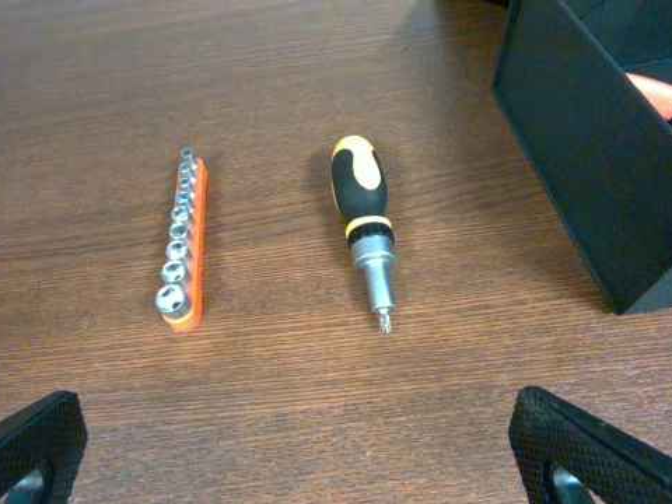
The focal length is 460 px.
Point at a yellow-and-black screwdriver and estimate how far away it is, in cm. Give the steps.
Position in the image: (357, 174)
Opposite edges: (347, 239), (390, 228)
Apparent size = sqrt((390 - 347)**2 + (239 - 228)**2) = 44 px
Physical size ~ 2.3 cm
Distance = focal length * physical size / apparent size = 460 * 2.3 / 44 = 24.0 cm
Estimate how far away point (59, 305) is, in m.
0.260
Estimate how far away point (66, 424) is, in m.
0.088
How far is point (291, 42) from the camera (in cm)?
38.3
